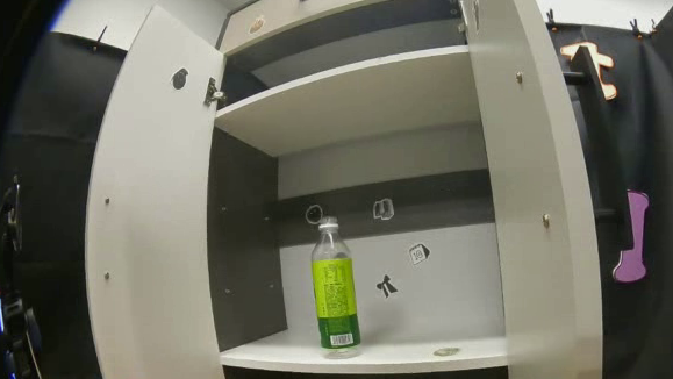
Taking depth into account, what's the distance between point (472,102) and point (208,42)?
58.6 cm
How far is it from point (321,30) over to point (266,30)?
10.8 cm
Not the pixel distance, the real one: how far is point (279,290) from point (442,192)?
43.9 cm
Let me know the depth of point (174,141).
59.0 cm
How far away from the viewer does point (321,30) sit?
64.5 cm
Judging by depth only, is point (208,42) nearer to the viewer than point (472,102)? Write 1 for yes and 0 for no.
0
